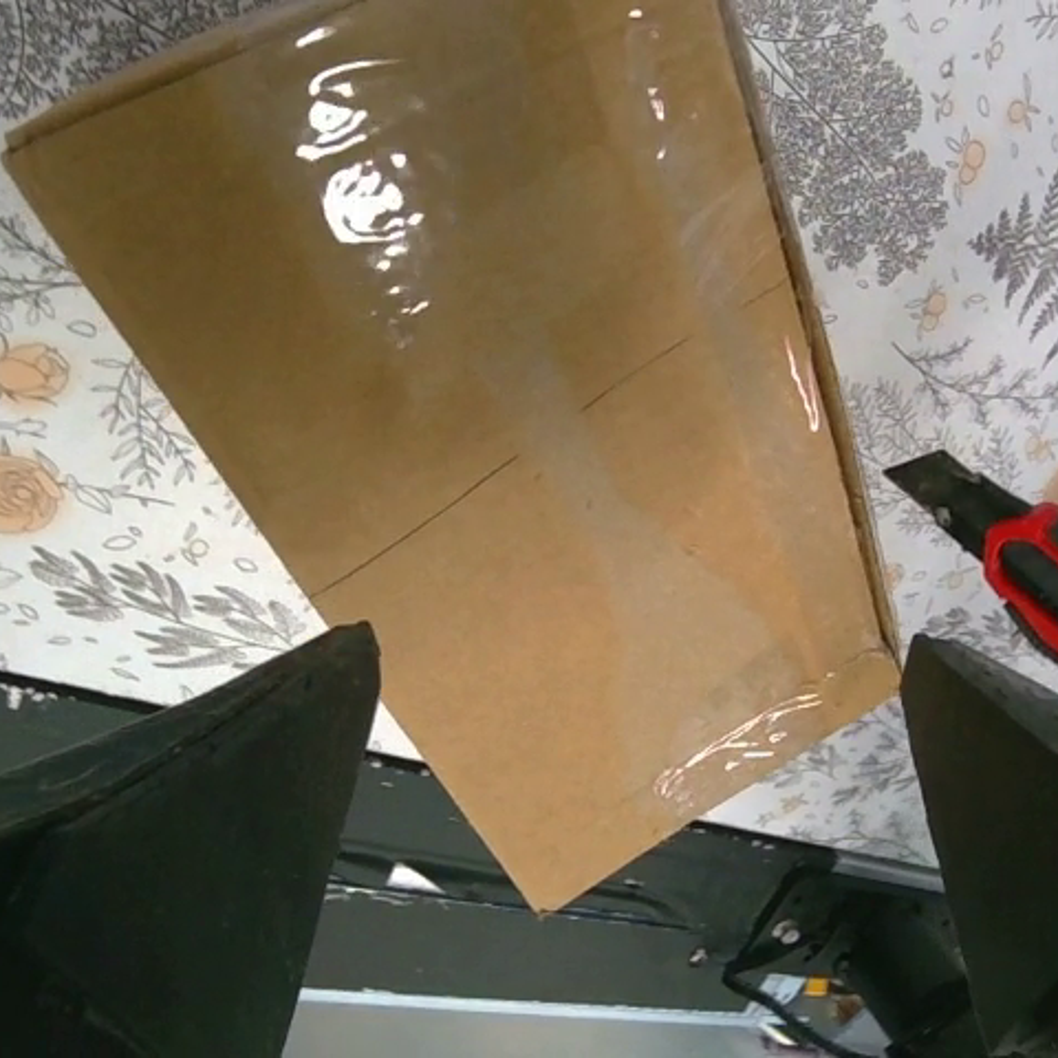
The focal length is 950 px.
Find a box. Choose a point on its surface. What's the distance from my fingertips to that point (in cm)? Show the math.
Where the fingertips would meet: at (636, 658), depth ≈ 14.9 cm
Box: at (408, 210), depth ≈ 15.1 cm
Ahead = object depth − fingertip depth = 15.1 − 14.9 = 0.2 cm
Right of the fingertips ≈ -3.6 cm
Down from the fingertips ≈ -7.1 cm
Straight-line distance = √(ahead² + right² + down²) = √(0.2² + (-3.6)² + (-7.1)²) = 8.0 cm
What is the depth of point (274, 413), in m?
0.15
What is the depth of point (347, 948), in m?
0.42
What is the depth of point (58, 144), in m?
0.13
